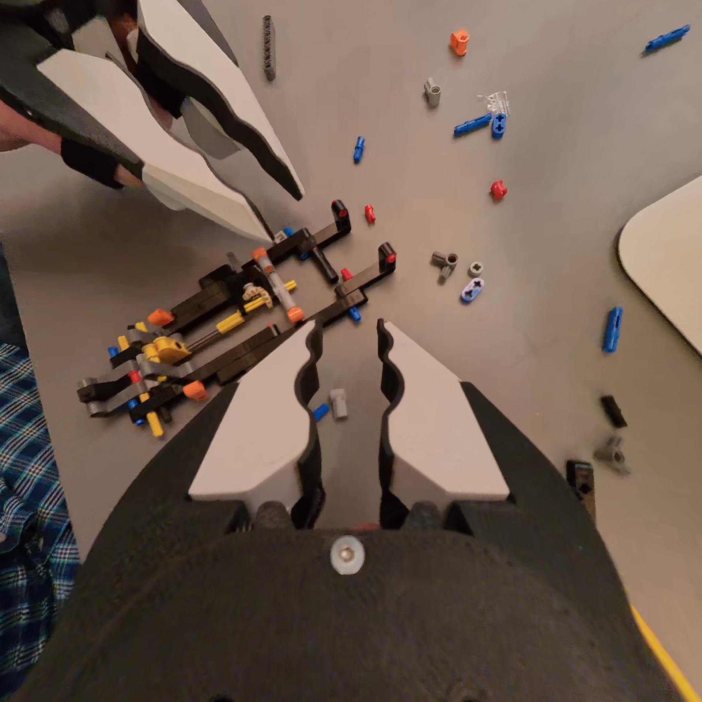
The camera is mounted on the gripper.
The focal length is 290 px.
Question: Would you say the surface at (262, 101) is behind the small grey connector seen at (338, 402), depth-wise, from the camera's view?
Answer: yes

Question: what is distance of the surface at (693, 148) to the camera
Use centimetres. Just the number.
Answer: 17.4

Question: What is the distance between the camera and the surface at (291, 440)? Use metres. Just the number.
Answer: 0.074

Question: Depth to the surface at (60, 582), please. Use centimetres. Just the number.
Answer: 19.1

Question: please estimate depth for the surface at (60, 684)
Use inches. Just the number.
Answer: 1.6

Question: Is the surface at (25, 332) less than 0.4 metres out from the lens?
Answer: yes

